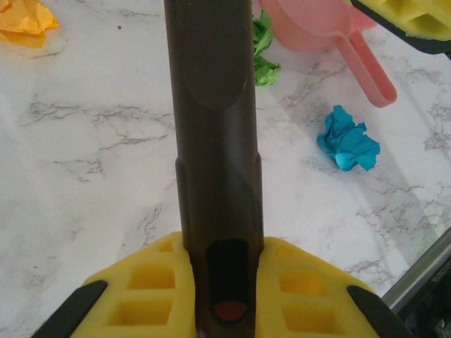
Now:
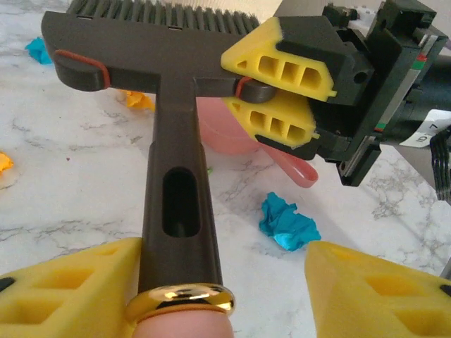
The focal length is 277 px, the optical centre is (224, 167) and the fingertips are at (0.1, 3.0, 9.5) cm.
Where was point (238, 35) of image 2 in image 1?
out of view
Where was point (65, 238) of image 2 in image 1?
[124, 125]
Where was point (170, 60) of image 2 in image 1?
out of view
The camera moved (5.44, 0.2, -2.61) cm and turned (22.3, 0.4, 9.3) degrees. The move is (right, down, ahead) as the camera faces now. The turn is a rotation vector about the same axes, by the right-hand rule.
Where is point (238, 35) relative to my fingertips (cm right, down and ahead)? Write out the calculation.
In image 1: out of view, so can't triangulate
Depth by eye ≈ 18.9 cm
Right of the camera = (x - centre x) · depth / focal length = (238 - 224) · 18.9 / 277 = 1.0 cm
Down from the camera = (y - centre y) · depth / focal length = (35 - 167) · 18.9 / 277 = -9.0 cm
From the fingertips = (right, down, depth) - fingertips = (1.0, -9.0, 18.9) - (0.1, 3.0, 9.5) = (0.9, -12.0, 9.4) cm
Would the fingertips close on that exact spot? no
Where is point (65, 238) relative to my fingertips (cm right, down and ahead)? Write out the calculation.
In image 1: (124, 125)
Lens distortion: small
With the camera's turn undone = (124, 125) rotated by (-22.3, -0.4, -9.3) degrees = (122, 252)
Shift in x = 122 - 65 = 57 px
Pixels from centre = 122 - 224 = -102 px
Depth = (focal length · move right - pixels from centre · move ahead) / shift = (277 · 5.44 - (-102) · (-2.61)) / 57 = (1506.88 - 266.22) / 57 = 1240.66 / 57 = 21.8 cm
Right of the camera = (x - centre x) · depth / focal length = (65 - 224) · 21.8 / 277 = -12.5 cm
Down from the camera = (y - centre y) · depth / focal length = (238 - 167) · 21.8 / 277 = 5.6 cm
From the fingertips = (right, down, depth) - fingertips = (-12.5, 5.6, 21.8) - (0.1, 3.0, 9.5) = (-12.6, 2.6, 12.3) cm
Would the fingertips close on that exact spot? no
